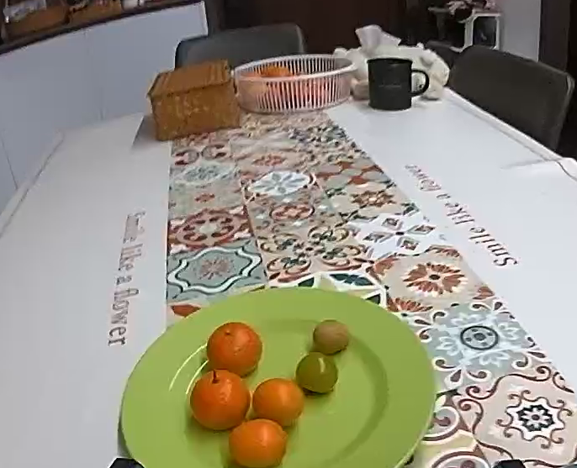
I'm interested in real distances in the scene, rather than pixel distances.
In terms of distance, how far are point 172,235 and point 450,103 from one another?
2.225 feet

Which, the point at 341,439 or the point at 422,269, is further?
the point at 422,269

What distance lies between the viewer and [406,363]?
35.0cm

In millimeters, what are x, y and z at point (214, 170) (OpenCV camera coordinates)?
(-110, -96, 769)

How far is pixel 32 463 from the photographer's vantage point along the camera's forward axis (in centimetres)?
32.2

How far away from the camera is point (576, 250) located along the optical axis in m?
0.494

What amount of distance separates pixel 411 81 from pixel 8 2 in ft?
6.015

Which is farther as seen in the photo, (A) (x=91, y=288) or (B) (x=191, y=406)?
(A) (x=91, y=288)

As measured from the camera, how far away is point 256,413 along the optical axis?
12.44 inches

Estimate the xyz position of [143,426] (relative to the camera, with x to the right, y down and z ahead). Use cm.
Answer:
(-10.0, 12.7, 32.4)

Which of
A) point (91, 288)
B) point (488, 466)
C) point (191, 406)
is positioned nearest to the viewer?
point (488, 466)

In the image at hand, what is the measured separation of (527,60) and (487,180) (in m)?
0.381

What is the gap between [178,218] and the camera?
0.644 metres

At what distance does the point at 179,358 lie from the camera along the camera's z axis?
386 millimetres

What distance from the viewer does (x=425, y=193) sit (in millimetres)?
632

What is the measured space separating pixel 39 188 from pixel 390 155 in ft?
1.961

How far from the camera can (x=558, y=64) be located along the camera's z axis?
179.3 centimetres

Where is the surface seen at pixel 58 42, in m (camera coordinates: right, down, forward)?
(-0.875, -0.769, 1.763)

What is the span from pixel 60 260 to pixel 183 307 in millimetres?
219

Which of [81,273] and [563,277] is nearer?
[563,277]

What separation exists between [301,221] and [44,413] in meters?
0.348

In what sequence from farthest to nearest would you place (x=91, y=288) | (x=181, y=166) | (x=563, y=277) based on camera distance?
(x=181, y=166) > (x=91, y=288) > (x=563, y=277)

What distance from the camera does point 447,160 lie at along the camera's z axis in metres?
0.732
